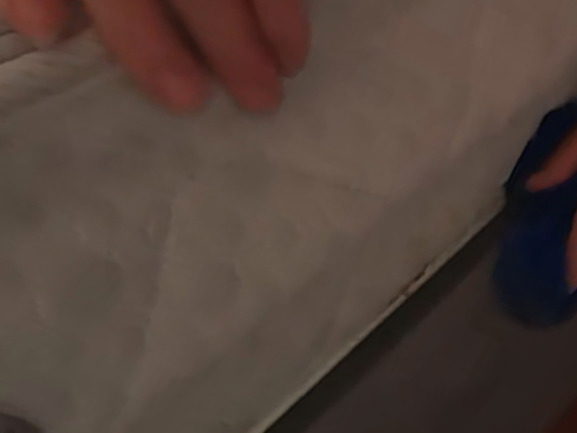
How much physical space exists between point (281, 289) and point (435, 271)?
0.416ft

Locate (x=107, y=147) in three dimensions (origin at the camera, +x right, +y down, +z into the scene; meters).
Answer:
(-0.051, -0.020, 0.222)

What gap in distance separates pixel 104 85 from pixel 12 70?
0.024 meters

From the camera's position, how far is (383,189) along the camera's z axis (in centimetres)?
27.4

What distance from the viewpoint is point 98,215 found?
223mm

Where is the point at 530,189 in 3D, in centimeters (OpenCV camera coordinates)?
(13.0, -1.5, 36.5)

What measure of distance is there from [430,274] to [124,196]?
0.181 metres

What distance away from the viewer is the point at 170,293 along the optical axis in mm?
239

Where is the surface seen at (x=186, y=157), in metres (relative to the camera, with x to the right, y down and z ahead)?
(-0.031, -0.018, 0.235)

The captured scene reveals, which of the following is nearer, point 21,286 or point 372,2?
point 21,286

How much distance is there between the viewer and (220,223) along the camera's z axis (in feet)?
0.799

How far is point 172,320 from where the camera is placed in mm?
241

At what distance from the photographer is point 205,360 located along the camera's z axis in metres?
0.254

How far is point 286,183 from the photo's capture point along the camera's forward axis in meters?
0.253

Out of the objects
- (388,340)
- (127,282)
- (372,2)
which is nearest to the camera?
(127,282)

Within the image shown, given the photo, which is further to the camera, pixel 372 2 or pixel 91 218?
pixel 372 2

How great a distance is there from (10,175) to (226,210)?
0.064 metres

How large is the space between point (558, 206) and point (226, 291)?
196 mm

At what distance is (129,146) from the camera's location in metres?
0.225

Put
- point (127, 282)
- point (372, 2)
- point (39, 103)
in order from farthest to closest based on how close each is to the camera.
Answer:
point (372, 2) → point (127, 282) → point (39, 103)

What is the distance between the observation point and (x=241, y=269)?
0.249 meters

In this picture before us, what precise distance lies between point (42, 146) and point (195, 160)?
45 mm

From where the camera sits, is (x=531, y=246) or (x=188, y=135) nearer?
(x=188, y=135)
